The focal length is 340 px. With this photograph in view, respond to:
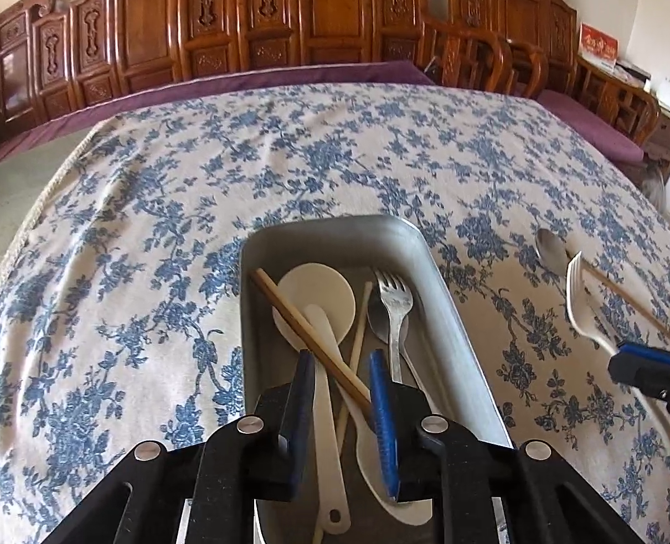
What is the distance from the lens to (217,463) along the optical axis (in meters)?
0.060

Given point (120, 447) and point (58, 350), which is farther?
point (58, 350)

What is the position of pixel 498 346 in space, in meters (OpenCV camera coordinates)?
(0.122, 0.056, 0.231)

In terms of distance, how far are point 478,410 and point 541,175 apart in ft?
1.260

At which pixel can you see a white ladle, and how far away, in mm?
(316, 298), 227 mm

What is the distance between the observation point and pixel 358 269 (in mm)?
269

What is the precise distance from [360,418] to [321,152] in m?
0.319

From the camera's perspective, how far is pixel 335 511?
15.0 cm

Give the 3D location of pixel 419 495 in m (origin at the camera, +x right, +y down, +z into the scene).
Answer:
(0.018, 0.049, 0.062)

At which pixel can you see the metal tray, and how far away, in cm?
[458,335], 18.4 cm

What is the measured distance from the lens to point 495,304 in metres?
0.256

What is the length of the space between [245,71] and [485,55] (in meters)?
0.821

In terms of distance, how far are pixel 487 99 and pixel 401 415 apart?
28.54 inches

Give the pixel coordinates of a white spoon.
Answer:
(372, 461)

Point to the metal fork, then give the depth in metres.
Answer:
(395, 311), 0.226 metres

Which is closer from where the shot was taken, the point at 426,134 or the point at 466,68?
the point at 426,134

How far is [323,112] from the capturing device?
0.485m

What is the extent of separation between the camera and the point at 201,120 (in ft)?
1.574

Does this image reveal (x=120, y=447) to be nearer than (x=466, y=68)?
Yes

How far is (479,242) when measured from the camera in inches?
11.94

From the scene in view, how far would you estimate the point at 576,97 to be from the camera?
1147mm
